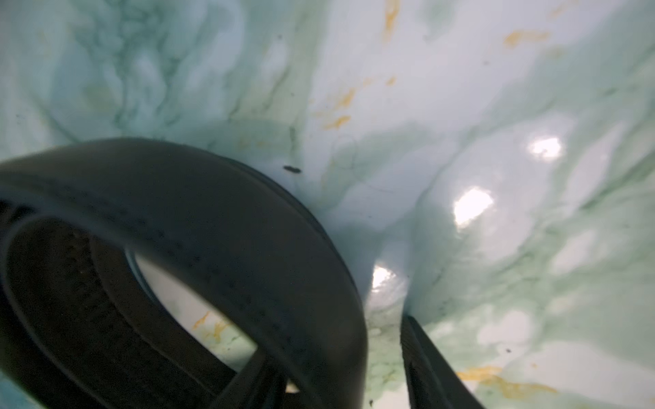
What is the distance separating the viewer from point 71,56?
0.263 ft

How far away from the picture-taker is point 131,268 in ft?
0.371

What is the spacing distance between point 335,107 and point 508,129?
5.0cm

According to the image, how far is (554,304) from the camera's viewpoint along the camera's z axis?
81 millimetres

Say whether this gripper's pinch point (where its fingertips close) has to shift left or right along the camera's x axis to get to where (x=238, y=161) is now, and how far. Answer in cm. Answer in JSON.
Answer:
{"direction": "left", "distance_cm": 3.8}

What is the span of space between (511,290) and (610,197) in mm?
39

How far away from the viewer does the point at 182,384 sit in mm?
120

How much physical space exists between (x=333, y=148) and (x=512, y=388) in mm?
120

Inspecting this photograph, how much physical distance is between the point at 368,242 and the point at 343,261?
0.013m

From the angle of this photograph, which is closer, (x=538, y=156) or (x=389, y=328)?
(x=538, y=156)

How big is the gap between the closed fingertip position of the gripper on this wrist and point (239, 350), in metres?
0.066

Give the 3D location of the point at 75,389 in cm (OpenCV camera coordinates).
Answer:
(-11.4, 7.6, 9.9)

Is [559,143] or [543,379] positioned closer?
[559,143]

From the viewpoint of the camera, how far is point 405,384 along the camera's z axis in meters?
0.108

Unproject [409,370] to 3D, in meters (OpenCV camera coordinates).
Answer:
(0.023, 0.054, 0.077)

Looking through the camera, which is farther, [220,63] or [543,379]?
[543,379]

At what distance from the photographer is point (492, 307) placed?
85mm

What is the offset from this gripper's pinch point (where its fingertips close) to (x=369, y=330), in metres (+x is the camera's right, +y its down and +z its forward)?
(0.012, 0.002, 0.005)

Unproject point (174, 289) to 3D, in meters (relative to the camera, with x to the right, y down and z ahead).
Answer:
(-0.083, 0.042, 0.114)

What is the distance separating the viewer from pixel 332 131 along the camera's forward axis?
73 mm

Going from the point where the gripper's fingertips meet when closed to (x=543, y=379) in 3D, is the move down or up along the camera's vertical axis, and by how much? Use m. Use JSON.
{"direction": "down", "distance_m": 0.018}

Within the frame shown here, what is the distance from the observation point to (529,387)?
9.6cm

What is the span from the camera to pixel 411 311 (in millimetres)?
92

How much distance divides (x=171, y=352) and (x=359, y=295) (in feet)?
0.355
